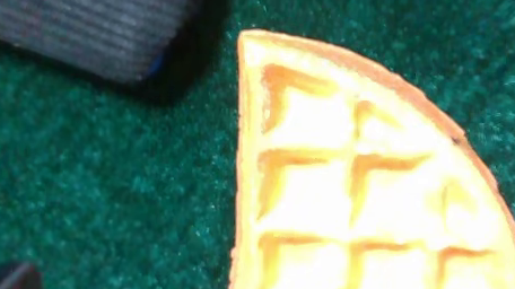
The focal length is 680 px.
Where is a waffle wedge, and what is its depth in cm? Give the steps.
Location: (368, 239)
Endpoints: (236, 175), (501, 196)
Apparent size = √((501 - 236)² + (196 - 175)²) = 266 px
Actual size ≈ 7.2 cm
Depth = focal length × actual size / apparent size = 680 × 7.2 / 266 = 18.4 cm
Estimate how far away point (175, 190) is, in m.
0.217
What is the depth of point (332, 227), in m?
0.181
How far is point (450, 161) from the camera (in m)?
0.176
